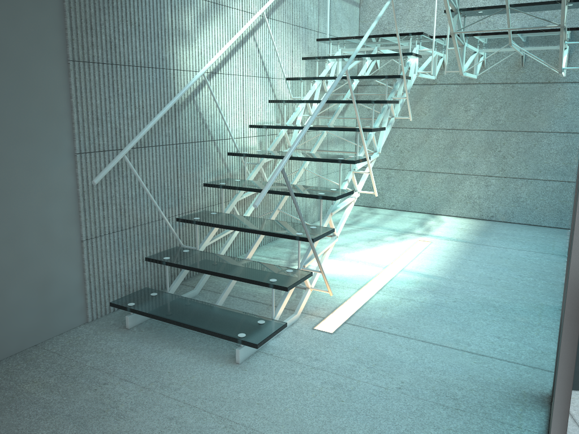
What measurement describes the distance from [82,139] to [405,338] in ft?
5.61

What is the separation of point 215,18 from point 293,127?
0.80m

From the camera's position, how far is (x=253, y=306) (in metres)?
2.60

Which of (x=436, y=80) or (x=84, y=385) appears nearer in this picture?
(x=84, y=385)

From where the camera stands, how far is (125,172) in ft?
8.23

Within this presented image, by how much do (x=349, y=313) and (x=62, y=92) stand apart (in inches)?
66.4

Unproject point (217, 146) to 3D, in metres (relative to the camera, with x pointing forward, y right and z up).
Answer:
(3.12, -0.45, 0.33)

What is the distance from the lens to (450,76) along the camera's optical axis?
4505mm

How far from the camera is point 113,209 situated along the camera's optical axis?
96.7 inches

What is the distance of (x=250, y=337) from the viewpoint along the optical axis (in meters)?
2.02

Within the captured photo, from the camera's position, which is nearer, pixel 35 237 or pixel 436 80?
pixel 35 237

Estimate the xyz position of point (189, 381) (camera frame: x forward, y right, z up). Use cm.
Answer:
(189, -38, -69)

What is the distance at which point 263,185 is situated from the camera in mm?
2796

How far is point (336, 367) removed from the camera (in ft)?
6.57

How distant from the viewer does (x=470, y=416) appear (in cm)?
169

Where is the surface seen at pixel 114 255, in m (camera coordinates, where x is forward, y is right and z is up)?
(2.50, -0.87, -0.28)

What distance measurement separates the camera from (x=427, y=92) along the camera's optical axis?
4626mm

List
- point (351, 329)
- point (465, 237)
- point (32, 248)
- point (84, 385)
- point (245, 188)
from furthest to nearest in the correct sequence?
point (465, 237) > point (245, 188) > point (351, 329) > point (32, 248) > point (84, 385)

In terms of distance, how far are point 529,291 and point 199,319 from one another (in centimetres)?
186

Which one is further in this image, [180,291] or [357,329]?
[180,291]

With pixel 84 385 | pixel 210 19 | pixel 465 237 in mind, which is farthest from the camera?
pixel 465 237

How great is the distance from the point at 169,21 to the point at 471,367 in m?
2.21

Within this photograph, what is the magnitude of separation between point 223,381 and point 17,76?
1.44 meters
